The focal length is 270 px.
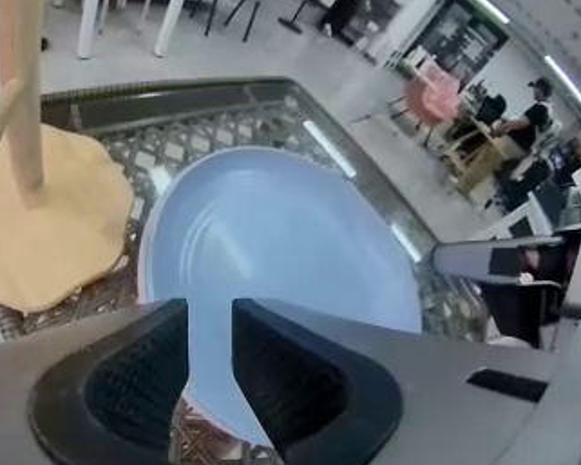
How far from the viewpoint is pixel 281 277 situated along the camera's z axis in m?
0.221

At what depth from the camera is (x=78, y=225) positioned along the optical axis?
156mm

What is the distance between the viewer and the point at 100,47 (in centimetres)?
104.1

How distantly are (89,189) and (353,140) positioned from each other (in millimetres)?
475

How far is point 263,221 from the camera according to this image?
0.228 m

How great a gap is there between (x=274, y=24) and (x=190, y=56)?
213.3cm

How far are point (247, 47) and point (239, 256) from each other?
2475 millimetres

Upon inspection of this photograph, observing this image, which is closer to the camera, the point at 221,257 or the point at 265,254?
the point at 221,257

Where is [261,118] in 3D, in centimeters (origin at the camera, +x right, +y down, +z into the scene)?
(-3.9, -17.5, 40.1)

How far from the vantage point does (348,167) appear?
0.486 metres

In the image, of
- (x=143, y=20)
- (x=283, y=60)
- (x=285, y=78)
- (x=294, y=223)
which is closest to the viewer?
(x=294, y=223)

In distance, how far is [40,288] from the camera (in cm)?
12.7

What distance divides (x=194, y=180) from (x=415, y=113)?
3.628 metres

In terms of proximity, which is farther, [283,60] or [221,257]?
[283,60]

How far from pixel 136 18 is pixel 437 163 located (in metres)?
3.549

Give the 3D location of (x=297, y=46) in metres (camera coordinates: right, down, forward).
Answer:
(0.205, -2.214, 2.890)

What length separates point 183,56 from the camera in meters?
1.446

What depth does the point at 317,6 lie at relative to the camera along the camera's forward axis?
4487 millimetres

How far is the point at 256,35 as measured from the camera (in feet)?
7.705

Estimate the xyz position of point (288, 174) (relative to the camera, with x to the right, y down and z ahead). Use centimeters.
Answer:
(-0.1, -5.0, 24.0)

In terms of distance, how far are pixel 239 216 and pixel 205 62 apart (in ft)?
6.020

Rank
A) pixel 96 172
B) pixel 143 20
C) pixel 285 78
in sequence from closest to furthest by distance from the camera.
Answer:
pixel 96 172
pixel 285 78
pixel 143 20
